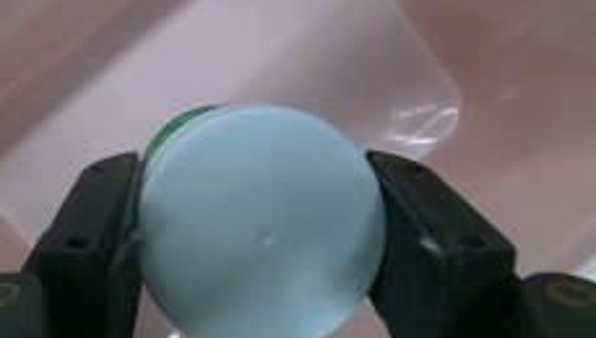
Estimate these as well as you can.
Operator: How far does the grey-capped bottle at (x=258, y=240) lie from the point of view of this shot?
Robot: 9.1 centimetres
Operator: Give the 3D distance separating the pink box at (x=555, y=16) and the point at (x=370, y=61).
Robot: 8.6 centimetres
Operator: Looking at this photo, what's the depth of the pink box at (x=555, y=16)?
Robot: 20.5 centimetres
